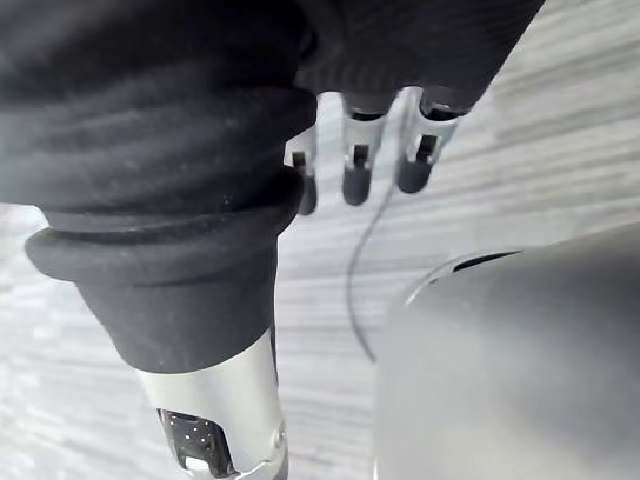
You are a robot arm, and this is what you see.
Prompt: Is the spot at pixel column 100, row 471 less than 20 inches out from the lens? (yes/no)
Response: No.

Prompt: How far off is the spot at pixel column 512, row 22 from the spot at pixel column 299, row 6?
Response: 2.2 inches.

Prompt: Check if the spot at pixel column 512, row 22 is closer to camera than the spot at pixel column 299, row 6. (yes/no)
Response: No.

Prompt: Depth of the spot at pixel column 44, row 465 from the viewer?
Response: 48.7 inches.

